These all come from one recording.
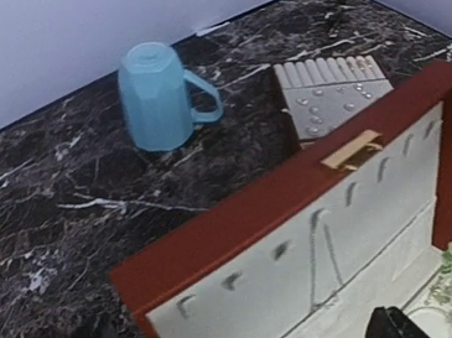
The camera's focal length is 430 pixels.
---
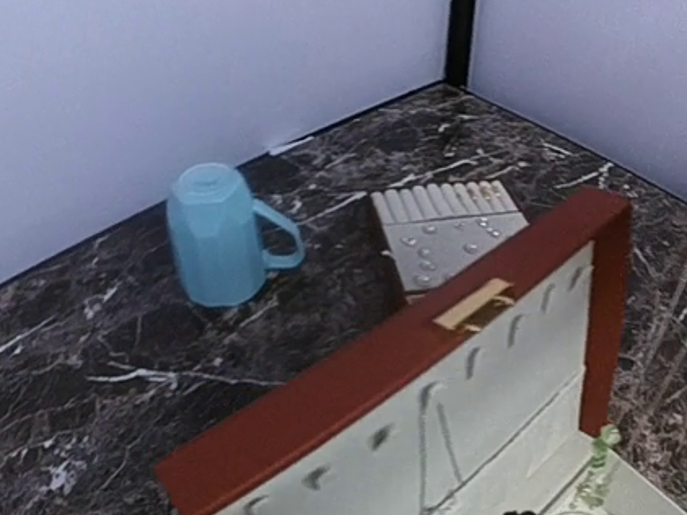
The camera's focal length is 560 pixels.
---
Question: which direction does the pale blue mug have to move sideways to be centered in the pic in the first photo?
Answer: right

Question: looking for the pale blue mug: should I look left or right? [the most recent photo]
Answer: left

